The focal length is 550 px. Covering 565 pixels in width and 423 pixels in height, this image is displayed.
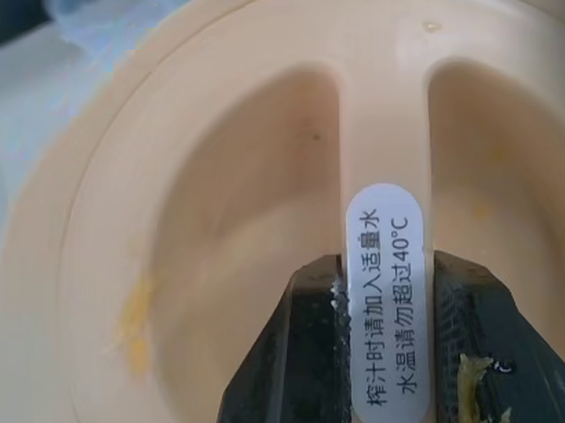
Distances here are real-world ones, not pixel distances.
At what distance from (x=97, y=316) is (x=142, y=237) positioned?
0.017 meters

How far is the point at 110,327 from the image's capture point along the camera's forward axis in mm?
103

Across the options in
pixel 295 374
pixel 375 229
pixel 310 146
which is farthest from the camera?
pixel 310 146

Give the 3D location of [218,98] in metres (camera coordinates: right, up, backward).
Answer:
(-0.012, 0.022, -0.111)

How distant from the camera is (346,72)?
0.345 ft

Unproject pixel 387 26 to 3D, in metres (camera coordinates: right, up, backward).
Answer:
(0.021, 0.037, -0.109)

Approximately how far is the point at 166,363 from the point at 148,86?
0.180 feet

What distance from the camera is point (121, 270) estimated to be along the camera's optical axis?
0.346 feet

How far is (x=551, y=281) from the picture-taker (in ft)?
0.364

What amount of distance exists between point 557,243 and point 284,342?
0.070 metres

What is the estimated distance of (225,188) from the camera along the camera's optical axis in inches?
4.66

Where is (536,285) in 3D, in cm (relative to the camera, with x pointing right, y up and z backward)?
(5.5, -1.6, -11.3)

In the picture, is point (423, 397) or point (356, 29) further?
point (356, 29)

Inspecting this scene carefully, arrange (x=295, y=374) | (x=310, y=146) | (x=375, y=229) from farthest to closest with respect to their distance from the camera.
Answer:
1. (x=310, y=146)
2. (x=375, y=229)
3. (x=295, y=374)

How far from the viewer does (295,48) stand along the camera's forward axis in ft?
0.362

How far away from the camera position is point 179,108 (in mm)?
111

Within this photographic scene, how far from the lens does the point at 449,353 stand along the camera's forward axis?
0.074 m

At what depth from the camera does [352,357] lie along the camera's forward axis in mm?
84

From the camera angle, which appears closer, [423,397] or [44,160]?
[423,397]

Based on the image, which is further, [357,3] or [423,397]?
[357,3]

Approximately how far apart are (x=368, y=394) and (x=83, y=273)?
58 mm

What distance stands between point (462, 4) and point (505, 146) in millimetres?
31
